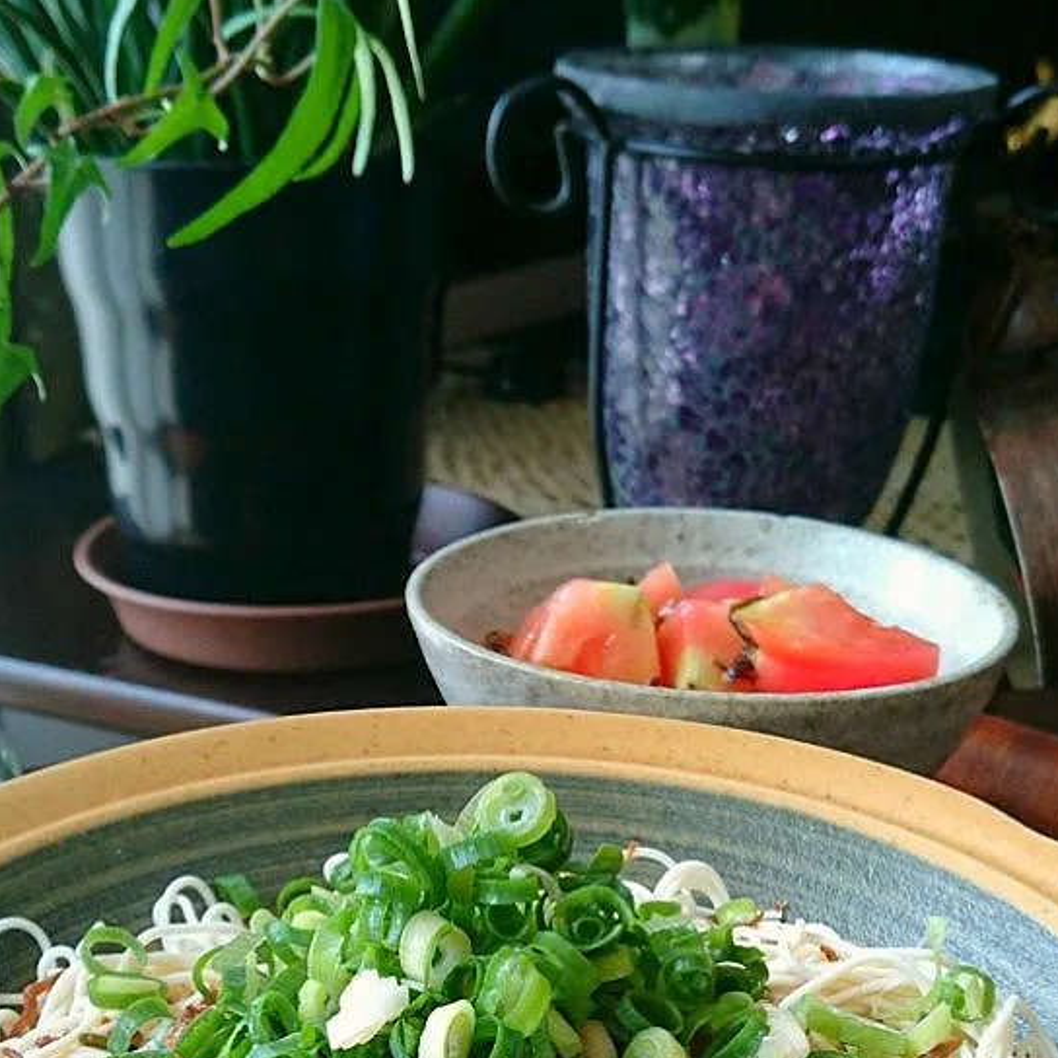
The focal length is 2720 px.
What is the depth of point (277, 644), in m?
0.698
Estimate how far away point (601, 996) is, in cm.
50.3
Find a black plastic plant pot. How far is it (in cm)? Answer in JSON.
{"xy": [259, 378], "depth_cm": 68.5}
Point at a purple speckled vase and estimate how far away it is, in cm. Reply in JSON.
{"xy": [763, 263], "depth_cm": 70.2}
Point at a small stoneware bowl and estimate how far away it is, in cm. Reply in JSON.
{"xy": [699, 553], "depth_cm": 66.6}
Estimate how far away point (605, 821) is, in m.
0.573
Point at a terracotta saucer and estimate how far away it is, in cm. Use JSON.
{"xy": [246, 623], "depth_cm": 69.3}
